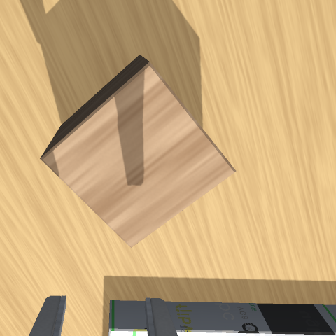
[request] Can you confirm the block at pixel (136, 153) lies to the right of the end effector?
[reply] yes
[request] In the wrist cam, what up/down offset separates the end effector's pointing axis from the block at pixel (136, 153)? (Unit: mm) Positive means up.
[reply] +37
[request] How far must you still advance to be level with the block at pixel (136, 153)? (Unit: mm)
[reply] 30
